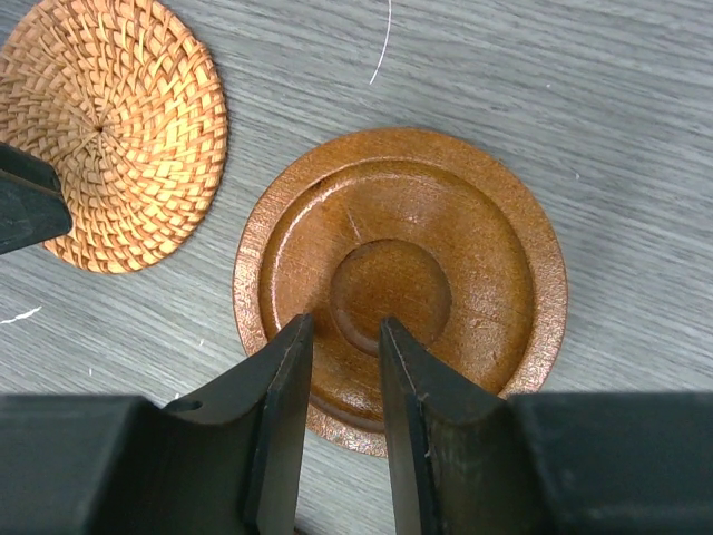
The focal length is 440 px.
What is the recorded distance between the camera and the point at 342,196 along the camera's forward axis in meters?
0.14

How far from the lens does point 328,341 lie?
0.505ft

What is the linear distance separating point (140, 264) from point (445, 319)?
116 mm

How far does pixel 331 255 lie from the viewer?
149 mm

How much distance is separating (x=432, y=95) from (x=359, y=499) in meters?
0.15

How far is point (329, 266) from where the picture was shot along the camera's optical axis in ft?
0.49

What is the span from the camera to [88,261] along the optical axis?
175mm

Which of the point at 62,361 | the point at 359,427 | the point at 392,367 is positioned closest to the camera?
the point at 392,367

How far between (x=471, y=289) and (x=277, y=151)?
0.269 ft

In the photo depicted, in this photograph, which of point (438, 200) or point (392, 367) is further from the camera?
point (438, 200)

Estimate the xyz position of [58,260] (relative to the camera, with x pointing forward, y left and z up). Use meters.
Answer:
(0.184, 0.124, 0.005)

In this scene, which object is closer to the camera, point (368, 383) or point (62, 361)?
point (368, 383)

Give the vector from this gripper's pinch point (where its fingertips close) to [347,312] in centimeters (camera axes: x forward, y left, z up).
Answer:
(0.2, -0.1, 0.4)

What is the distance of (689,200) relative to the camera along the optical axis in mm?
128

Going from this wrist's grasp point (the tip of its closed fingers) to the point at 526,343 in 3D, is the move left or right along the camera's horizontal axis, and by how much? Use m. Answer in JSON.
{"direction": "right", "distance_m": 0.057}

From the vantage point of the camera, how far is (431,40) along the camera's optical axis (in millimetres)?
138

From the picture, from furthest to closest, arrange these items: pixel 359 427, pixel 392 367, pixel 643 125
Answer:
1. pixel 359 427
2. pixel 643 125
3. pixel 392 367

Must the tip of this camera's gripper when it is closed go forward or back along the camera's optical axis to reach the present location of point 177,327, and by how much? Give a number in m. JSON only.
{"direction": "forward", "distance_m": 0.025}

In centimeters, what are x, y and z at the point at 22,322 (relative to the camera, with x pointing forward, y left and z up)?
(19.3, 14.6, -2.2)

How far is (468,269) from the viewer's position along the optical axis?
13.9cm

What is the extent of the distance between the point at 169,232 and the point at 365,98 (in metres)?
0.09

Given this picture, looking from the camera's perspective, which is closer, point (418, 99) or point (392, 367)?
point (392, 367)

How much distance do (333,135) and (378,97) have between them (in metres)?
0.02

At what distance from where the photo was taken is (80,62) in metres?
0.16

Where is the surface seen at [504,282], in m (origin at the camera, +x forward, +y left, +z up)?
(0.136, -0.048, -0.003)

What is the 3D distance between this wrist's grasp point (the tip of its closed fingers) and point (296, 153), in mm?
62

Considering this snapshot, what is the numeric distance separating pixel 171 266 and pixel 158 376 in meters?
0.05
